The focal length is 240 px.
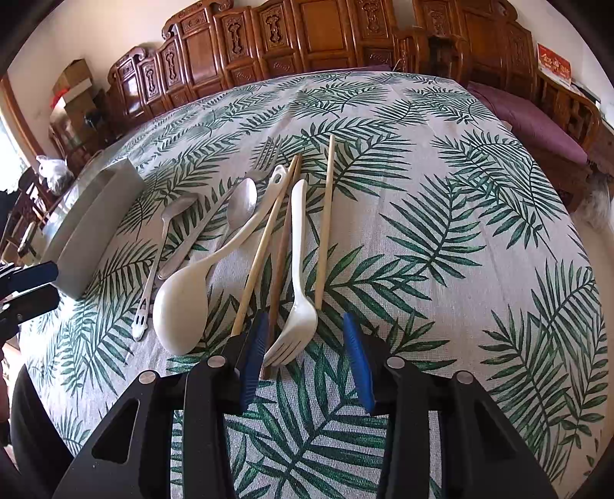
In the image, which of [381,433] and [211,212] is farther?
[211,212]

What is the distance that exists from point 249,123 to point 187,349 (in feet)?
1.088

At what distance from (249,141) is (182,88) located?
137.8 centimetres

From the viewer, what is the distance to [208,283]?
0.164 m

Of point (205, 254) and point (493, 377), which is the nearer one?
point (493, 377)

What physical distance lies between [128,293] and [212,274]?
10.0 centimetres

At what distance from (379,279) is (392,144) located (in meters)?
0.161

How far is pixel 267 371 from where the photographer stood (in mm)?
122

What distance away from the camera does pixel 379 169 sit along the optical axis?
0.653 ft

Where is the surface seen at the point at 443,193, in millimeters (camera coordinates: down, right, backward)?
(-56, 116, -170)

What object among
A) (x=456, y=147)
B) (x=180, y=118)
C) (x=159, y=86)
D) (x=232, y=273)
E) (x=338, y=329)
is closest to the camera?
(x=338, y=329)

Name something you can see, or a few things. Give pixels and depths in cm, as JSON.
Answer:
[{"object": "leaf-patterned worktop", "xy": [441, 230], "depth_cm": 15.1}, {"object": "white plastic fork", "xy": [297, 296], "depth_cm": 13.9}, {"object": "large white spoon", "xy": [180, 307], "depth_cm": 13.0}, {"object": "metal spoon", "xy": [240, 202], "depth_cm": 19.4}]

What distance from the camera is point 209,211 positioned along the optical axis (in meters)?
0.207

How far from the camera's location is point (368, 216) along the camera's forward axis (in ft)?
0.559

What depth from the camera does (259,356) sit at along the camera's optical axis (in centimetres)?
9.6

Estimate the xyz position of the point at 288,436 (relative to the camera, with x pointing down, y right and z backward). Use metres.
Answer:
(0.094, -0.009, -0.099)

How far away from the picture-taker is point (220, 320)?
145 mm

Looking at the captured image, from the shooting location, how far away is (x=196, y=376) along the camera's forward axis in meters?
0.068
